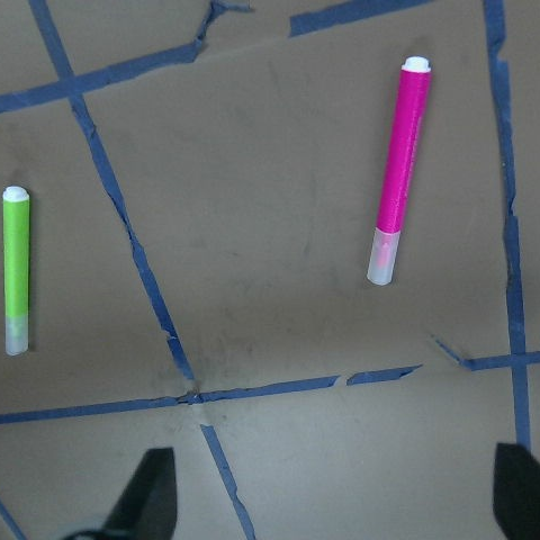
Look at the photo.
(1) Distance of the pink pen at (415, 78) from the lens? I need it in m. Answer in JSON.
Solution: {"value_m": 0.272}
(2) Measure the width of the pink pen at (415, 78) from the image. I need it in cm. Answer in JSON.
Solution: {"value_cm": 1.5}
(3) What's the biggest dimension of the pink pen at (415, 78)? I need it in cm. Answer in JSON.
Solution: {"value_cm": 13.4}
